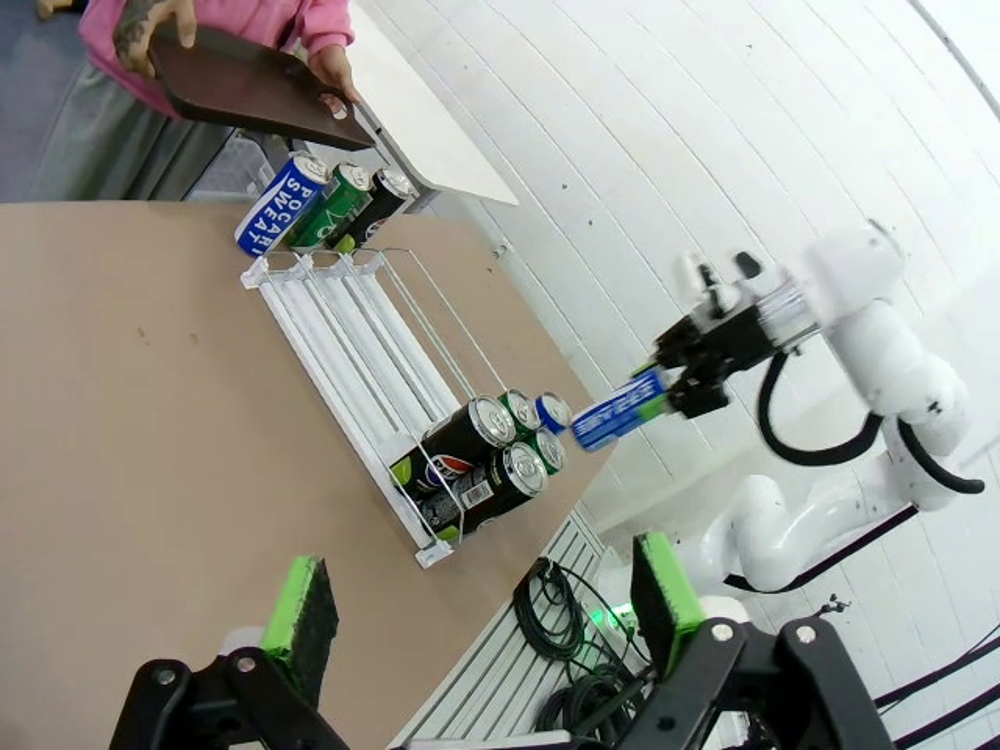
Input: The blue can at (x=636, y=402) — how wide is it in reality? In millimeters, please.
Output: 48 millimeters
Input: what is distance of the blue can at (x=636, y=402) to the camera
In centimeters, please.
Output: 63.6 centimeters
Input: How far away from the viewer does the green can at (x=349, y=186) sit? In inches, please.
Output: 24.8 inches
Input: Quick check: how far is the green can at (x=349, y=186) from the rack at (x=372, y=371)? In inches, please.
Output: 8.8 inches
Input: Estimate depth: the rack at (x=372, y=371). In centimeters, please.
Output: 67.1 centimeters
